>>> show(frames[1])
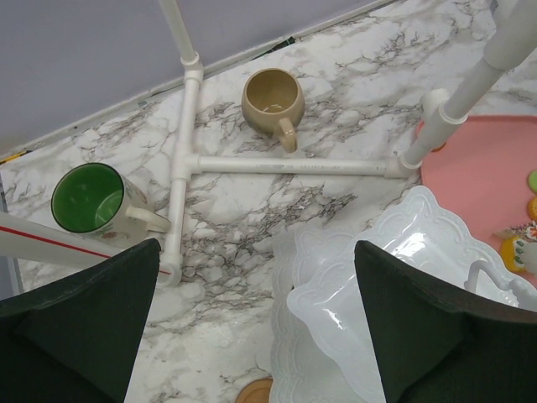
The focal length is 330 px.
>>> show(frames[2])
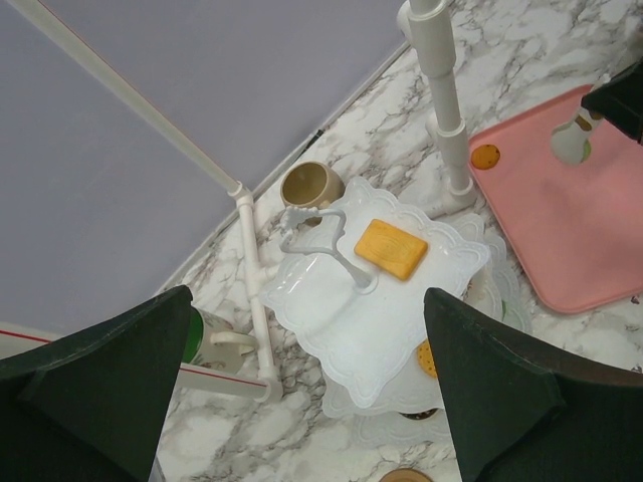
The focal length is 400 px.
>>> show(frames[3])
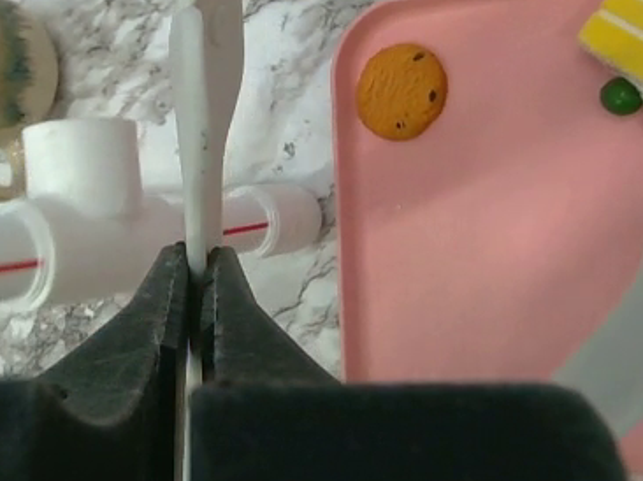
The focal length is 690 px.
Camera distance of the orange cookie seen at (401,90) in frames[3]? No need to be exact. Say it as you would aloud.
thirty-one centimetres

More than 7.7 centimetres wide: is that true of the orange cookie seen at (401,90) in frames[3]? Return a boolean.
false

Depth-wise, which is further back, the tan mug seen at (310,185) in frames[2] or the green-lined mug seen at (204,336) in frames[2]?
the tan mug

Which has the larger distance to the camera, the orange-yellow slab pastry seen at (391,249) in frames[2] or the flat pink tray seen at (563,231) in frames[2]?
the flat pink tray

